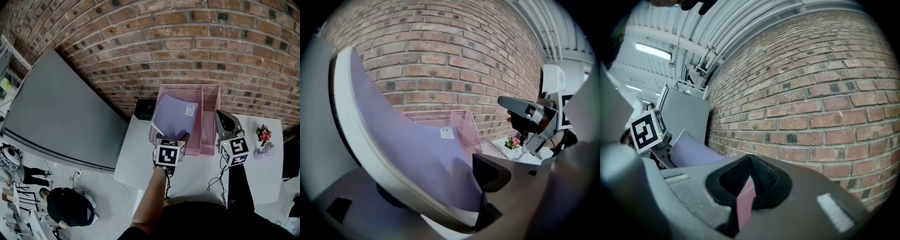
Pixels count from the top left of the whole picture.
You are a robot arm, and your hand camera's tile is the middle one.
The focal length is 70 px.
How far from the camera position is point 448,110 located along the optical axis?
35.4cm

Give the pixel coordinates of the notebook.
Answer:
(417, 150)

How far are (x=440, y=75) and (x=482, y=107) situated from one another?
29.8 cm

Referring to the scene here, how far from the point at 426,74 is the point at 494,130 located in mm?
625

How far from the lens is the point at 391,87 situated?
0.786 ft

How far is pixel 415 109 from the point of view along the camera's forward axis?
30.7 cm

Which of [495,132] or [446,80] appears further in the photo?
[495,132]

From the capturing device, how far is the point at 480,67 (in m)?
0.31

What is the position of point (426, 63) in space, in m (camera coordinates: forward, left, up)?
(0.243, 0.096, 0.239)

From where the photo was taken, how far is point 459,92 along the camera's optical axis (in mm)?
336

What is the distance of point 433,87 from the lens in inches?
11.51

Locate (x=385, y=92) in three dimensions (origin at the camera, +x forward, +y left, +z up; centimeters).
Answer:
(23.8, 28.0, 12.0)

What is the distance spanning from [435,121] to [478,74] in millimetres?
335

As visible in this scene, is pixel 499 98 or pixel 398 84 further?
pixel 398 84

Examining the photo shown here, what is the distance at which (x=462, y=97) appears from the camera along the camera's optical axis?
34.8cm

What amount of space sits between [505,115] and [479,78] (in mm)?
413

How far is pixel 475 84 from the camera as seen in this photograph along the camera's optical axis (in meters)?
0.34

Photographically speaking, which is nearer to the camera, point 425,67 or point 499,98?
point 499,98
